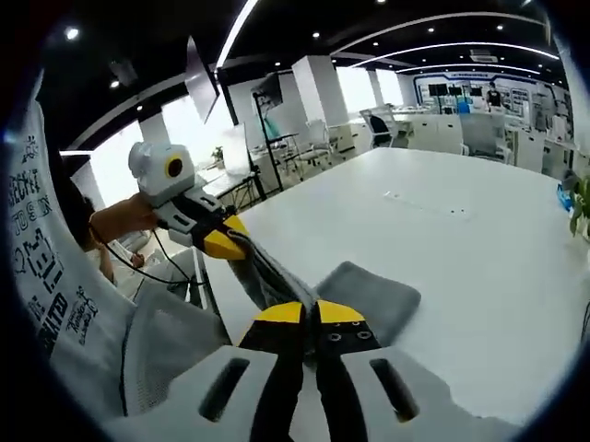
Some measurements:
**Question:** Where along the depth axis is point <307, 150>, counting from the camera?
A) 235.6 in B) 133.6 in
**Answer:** B

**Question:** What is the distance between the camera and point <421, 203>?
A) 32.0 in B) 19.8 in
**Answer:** B

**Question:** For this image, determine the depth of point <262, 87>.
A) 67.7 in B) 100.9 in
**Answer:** A

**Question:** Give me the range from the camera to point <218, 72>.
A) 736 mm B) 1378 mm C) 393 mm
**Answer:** A

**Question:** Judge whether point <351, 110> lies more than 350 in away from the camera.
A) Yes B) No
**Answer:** B

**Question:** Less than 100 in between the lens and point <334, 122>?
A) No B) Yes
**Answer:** A

